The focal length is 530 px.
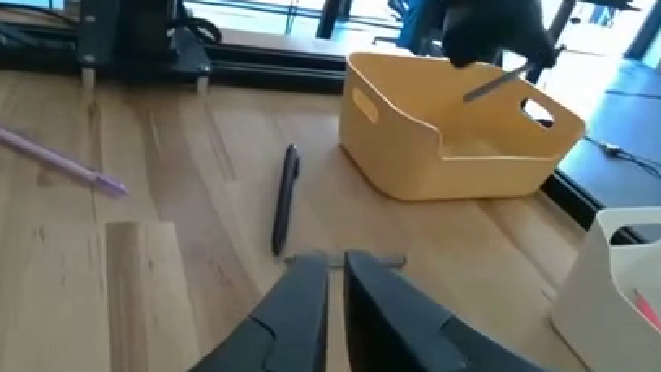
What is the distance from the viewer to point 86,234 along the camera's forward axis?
12.38 inches

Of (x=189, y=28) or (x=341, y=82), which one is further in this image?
(x=341, y=82)

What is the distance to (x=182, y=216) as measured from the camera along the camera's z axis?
1.162ft

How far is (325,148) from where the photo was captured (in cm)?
48.7

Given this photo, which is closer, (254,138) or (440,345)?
(440,345)

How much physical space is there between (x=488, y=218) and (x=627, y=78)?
4902 mm

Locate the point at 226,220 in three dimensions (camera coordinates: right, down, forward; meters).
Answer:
(-0.073, 0.024, 0.363)

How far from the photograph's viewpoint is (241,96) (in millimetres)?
534

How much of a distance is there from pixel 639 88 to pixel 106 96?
4.885 meters

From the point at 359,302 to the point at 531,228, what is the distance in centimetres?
41.2

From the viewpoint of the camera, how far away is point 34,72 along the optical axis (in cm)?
46.4

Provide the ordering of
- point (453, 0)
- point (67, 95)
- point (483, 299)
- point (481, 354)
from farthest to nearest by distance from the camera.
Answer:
point (67, 95) → point (453, 0) → point (483, 299) → point (481, 354)

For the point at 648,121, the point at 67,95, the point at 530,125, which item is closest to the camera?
the point at 67,95

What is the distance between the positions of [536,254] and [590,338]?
10.6 cm

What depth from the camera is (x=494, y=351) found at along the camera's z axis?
67mm

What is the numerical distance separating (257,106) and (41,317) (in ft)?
1.029

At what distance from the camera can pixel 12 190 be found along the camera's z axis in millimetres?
328

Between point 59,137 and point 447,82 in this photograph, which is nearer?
point 59,137

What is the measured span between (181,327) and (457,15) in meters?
0.294

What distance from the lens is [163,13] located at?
47.9 cm

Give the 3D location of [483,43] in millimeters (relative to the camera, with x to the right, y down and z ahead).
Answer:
(106, -100, 375)

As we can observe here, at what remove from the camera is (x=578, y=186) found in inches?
20.19

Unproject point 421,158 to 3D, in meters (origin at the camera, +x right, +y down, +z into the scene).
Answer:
(0.069, -0.021, 0.414)
